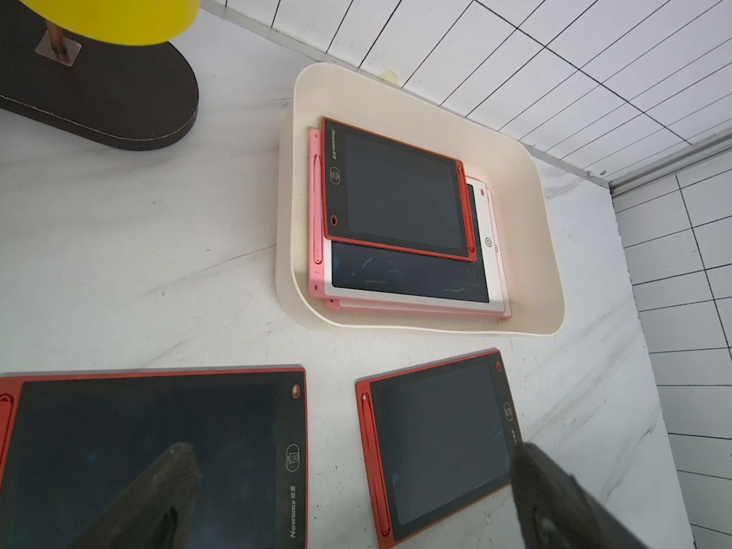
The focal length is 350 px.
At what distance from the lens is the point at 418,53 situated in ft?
1.597

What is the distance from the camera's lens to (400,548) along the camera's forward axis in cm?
34.7

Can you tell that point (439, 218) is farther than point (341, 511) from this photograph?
Yes

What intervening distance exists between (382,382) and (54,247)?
312 mm

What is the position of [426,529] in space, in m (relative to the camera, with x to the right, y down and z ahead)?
(0.060, 0.241, 0.366)

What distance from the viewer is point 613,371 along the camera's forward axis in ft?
2.023

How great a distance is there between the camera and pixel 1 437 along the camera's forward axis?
0.706 ft

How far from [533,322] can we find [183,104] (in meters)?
0.479

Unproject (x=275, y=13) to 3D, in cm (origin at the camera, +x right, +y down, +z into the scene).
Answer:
(-11.4, -30.6, 41.7)

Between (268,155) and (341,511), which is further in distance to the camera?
(268,155)

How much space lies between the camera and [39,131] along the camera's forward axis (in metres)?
0.265

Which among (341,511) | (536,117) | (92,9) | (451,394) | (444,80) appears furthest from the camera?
(536,117)

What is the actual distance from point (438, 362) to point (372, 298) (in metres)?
0.117

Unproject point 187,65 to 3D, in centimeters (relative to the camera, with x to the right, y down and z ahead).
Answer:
(-17.7, -19.4, 32.6)

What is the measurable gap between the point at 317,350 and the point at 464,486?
0.218 m

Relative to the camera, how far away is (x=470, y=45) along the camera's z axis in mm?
480

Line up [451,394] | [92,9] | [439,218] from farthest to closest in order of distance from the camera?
[439,218]
[451,394]
[92,9]

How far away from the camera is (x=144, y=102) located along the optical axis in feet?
0.981

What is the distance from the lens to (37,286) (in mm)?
245

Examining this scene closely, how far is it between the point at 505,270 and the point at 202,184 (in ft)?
1.384

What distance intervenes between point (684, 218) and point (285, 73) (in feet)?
2.642

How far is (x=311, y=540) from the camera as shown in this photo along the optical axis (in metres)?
0.307

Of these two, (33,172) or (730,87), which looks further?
(730,87)
